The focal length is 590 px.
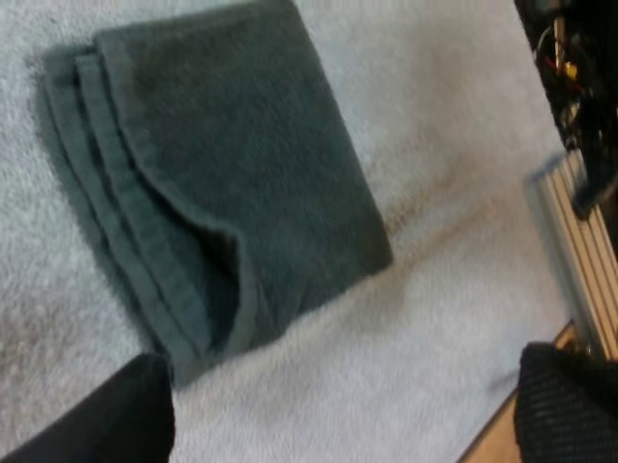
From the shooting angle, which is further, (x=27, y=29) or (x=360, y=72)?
(x=360, y=72)

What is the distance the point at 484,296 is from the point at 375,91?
0.551 feet

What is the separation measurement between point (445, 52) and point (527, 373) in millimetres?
387

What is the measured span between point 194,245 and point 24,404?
92mm

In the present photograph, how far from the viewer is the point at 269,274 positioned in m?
0.29

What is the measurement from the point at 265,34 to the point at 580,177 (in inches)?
13.18

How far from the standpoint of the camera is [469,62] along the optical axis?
18.08 inches

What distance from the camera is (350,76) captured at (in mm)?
367

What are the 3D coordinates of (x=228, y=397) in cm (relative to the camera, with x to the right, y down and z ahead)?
(-4.4, 7.3, 27.7)

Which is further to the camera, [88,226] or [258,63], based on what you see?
[258,63]

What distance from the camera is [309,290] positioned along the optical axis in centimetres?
30.1

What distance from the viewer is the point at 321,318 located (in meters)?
0.32

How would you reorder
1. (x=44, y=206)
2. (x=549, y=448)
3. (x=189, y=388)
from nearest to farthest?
(x=549, y=448) → (x=44, y=206) → (x=189, y=388)

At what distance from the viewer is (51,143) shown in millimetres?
241

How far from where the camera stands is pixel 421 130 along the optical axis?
0.41 metres

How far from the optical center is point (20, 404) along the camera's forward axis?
0.717 ft

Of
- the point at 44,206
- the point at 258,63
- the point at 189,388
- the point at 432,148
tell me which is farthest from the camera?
the point at 432,148

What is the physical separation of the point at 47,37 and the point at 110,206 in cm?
7.5

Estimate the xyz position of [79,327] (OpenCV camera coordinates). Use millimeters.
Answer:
(-97, 34, 237)

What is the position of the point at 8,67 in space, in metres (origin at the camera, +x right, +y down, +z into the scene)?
(-0.125, -0.070, 0.235)

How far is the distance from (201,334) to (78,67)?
12.6 cm

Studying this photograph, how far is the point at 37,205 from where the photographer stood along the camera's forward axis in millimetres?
234

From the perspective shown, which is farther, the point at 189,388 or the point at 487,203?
the point at 487,203
